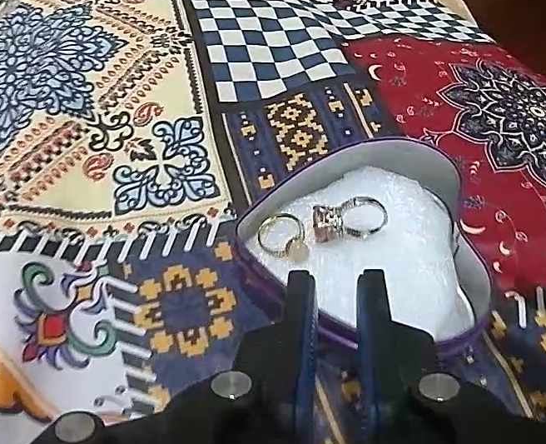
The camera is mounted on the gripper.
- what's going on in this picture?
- a dark two-fingered gripper is held near an open heart-shaped box with two rings in it, sitting on a colourful patterned cloth.
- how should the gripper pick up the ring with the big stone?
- pinch it gently by the band and lift it straight up without squeezing hard.
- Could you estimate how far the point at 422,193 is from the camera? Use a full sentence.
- From the lens, the point at 422,193 is about 0.212 m away.
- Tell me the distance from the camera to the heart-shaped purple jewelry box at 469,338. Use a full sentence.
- From where the picture was taken, the heart-shaped purple jewelry box at 469,338 is about 0.166 m away.
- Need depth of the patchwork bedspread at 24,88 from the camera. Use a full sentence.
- The distance between the lens and the patchwork bedspread at 24,88 is 0.255 m.
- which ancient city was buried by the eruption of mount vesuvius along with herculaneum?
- pompeii
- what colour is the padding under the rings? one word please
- white
